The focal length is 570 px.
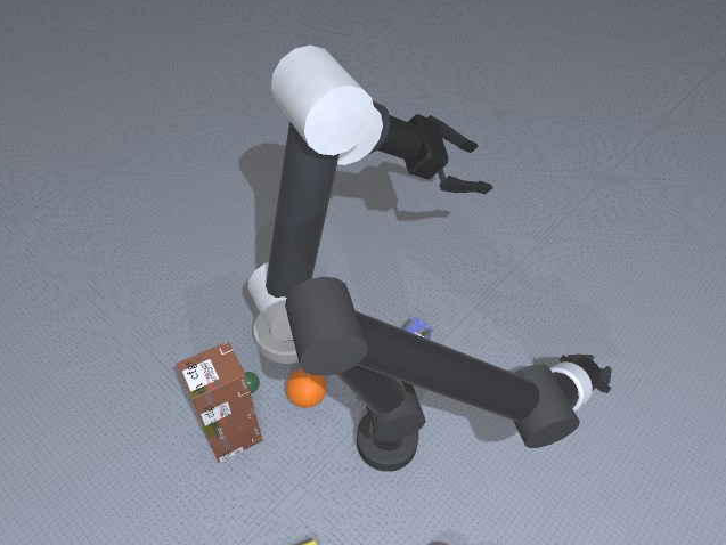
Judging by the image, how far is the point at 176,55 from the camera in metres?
1.705

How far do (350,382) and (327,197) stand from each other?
270 mm

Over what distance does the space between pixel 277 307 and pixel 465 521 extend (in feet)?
1.433

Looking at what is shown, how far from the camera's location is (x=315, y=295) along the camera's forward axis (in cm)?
61.4

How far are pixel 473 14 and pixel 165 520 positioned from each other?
70.90 inches

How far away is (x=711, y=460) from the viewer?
2.997 ft

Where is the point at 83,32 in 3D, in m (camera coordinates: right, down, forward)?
(-0.861, -0.741, 1.778)

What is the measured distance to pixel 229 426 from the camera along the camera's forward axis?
2.744 ft

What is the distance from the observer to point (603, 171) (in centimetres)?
140.0

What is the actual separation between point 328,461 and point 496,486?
0.266 meters

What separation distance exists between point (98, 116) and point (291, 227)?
947 millimetres

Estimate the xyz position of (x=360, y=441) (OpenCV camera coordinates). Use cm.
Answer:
(-0.3, 26.5, 88.6)

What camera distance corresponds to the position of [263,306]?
93.7 cm

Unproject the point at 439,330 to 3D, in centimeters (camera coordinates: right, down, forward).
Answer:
(14.5, 10.9, 107.2)

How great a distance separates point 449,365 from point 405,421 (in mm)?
161

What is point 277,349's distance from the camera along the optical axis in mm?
995

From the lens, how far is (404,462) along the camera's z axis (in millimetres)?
876

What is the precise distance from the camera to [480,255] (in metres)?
1.201
